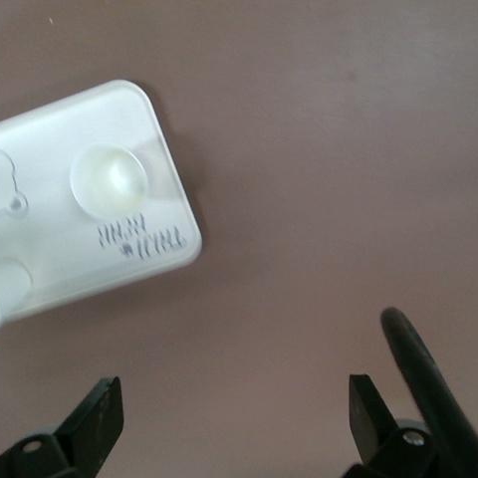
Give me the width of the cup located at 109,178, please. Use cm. It measures about 8.6 cm.
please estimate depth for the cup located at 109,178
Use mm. 424 mm.
